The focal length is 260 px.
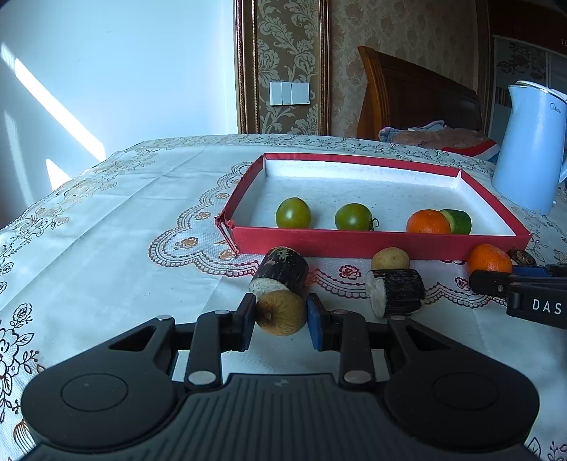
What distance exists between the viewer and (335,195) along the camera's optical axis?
32.8 cm

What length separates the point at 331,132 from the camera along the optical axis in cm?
116.4

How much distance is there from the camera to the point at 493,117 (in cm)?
232.8

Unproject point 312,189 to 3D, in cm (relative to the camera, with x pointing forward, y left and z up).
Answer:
(34.2, -4.1, 6.1)

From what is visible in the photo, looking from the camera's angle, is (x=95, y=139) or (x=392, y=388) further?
(x=95, y=139)

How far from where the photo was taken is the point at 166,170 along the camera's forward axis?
436mm

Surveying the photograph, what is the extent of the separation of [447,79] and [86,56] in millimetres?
2151

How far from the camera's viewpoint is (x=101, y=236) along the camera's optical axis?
26.0 cm

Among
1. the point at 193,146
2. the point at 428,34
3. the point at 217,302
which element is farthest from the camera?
the point at 428,34

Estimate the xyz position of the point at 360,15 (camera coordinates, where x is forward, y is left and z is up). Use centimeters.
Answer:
(91.6, -39.4, 108.3)

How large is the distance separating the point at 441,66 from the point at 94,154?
2205 mm

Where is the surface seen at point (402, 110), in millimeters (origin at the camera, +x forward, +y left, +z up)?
(1165, -637, 651)

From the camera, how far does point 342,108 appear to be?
1127 mm

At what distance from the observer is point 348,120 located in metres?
1.177

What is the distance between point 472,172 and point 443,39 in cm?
178.5

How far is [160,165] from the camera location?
465 millimetres

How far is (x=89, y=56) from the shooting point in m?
0.531

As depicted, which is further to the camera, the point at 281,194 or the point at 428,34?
the point at 428,34

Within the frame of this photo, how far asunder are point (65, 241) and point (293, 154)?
0.332m

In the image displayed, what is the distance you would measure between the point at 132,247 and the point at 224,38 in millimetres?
825

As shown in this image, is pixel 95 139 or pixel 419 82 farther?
pixel 419 82

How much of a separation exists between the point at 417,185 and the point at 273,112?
2.347ft

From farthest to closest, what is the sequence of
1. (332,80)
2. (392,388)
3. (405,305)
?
(332,80), (405,305), (392,388)
